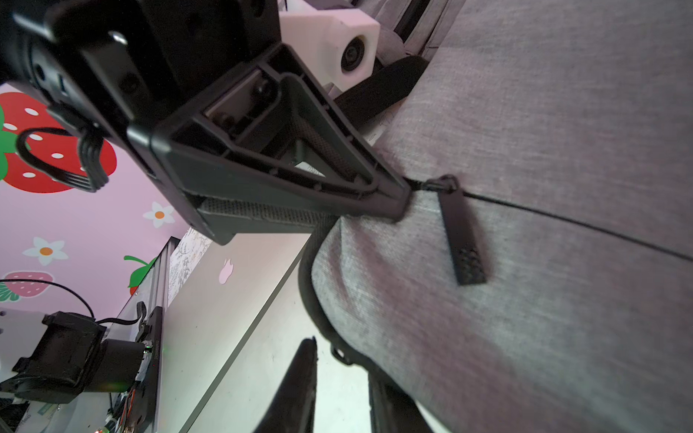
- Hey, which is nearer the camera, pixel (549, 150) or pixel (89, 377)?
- Looking at pixel (549, 150) and pixel (89, 377), the camera sits closer to pixel (549, 150).
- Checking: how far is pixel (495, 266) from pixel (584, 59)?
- The vector from pixel (495, 266) to pixel (584, 59) has a length of 3.9 inches.
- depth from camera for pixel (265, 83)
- The picture puts pixel (265, 83) at a depth of 3.8 inches.
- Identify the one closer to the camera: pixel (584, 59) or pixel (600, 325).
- For pixel (584, 59) versus pixel (600, 325), closer to the camera is pixel (600, 325).
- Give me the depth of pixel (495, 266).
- The camera is separated from pixel (495, 266) by 3.1 inches.
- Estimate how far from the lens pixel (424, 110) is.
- From where the picture was taken, pixel (424, 110) is about 4.8 inches away.
